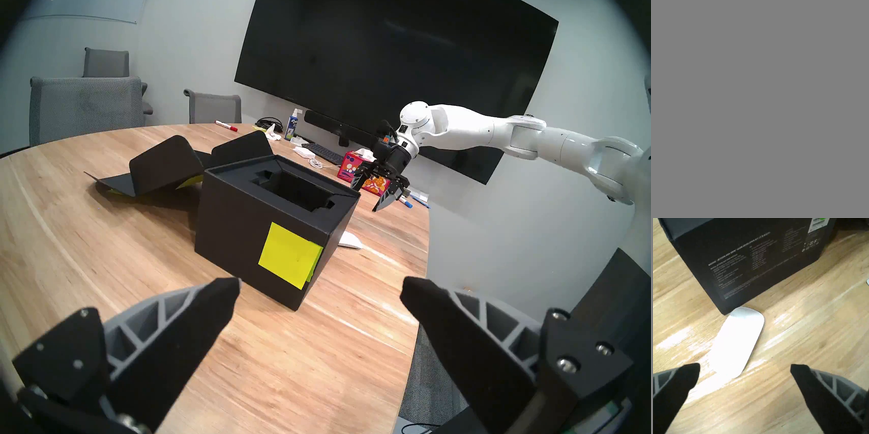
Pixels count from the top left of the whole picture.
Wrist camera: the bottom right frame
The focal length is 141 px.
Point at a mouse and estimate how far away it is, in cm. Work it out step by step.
Position in the image: (737, 342)
Opposite edges: (720, 373), (751, 308)
Span in the image = sqrt((751 - 720)^2 + (373 - 308)^2) = 72 px
Physical span ≈ 11.1 cm
Depth = focal length * physical span / span in the image = 141 * 11.1 / 72 = 21.7 cm
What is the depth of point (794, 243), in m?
0.171
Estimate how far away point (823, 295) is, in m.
0.231
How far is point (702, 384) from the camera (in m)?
0.211
